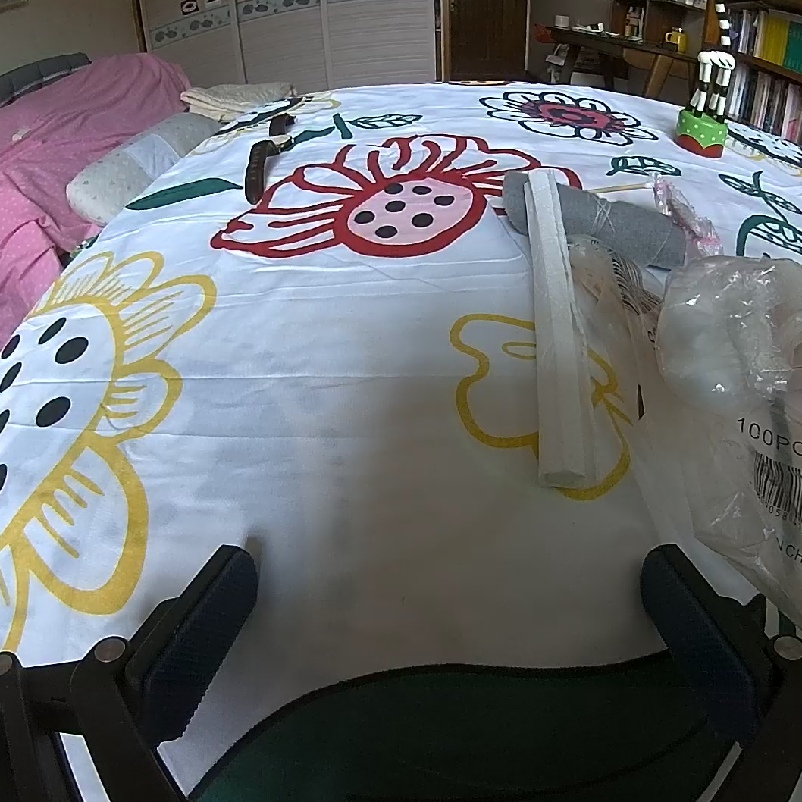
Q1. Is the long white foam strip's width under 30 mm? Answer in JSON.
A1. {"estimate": true}

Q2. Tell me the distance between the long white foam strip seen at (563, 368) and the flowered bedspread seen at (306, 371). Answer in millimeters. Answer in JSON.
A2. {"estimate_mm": 85}

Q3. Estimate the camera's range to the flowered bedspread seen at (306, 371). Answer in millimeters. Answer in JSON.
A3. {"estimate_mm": 153}

